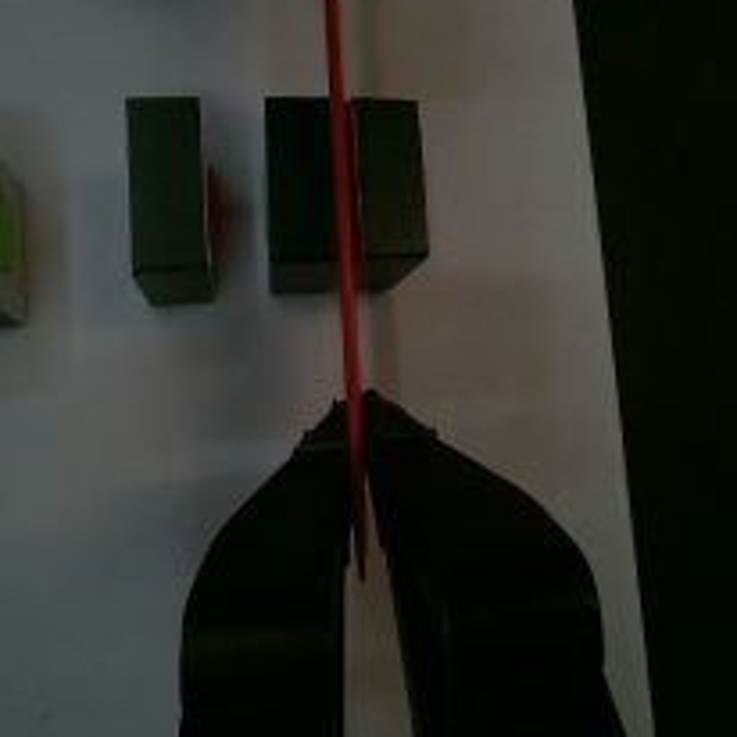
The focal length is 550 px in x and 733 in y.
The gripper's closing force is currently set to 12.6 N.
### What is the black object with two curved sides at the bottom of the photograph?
It is a gripper, with its two jaws visible.

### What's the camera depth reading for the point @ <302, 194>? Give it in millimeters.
132 millimeters

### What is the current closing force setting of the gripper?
The closing force of the gripper is currently set to 12.6 N.

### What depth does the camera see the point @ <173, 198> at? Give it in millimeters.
125 millimeters

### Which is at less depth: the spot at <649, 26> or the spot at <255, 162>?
the spot at <255, 162>

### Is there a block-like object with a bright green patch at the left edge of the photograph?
Yes, there is.

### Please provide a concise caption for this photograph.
Gripper at work above a pale surface

